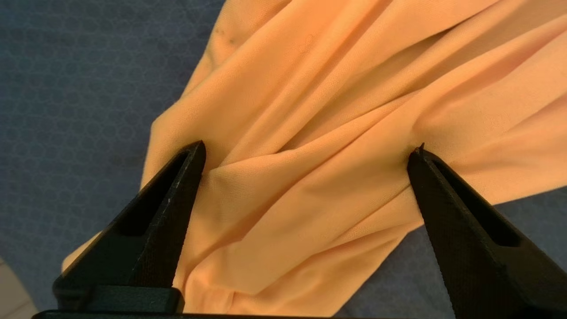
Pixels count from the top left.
Prompt: Compute the depth of the point at (469, 220) in camera coordinates.
Response: Approx. 8.0 cm

Prompt: Say the depth of the point at (451, 251).
Response: Approx. 8.7 cm

Prompt: How far are the point at (469, 220) and the point at (477, 76) from each other?
Response: Approx. 6.7 cm

Prompt: How much distance separates the camera from the point at (196, 23)?
Response: Approx. 13.5 cm

Prompt: How far is the point at (451, 251) away from the point at (517, 141)?
Response: Approx. 6.9 cm

Prompt: Depth of the point at (517, 141) from the viewer?
Response: Approx. 12.2 cm

